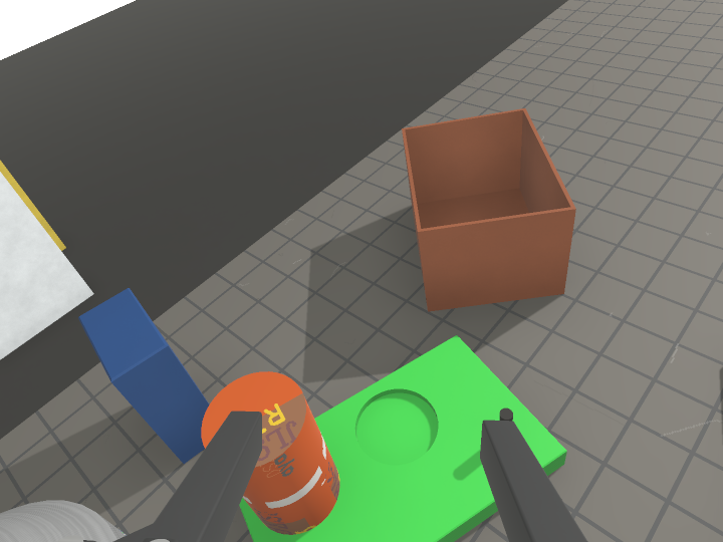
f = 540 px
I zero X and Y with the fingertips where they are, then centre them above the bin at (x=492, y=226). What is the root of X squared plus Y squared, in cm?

18.5 cm

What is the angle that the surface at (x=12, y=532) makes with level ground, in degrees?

55 deg

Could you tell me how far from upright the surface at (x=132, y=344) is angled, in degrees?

90 deg

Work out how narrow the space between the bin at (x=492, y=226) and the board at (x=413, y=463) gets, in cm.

2.8 cm

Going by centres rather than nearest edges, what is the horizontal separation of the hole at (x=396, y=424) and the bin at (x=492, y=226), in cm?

13.8 cm

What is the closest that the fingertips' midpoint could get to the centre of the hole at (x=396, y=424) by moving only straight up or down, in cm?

5.1 cm

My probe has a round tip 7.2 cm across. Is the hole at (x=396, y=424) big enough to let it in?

no

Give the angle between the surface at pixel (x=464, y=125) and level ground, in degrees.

89 deg

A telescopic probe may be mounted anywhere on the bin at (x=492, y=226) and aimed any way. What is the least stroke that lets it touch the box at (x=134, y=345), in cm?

12.4 cm

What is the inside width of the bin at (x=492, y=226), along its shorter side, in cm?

7.2 cm

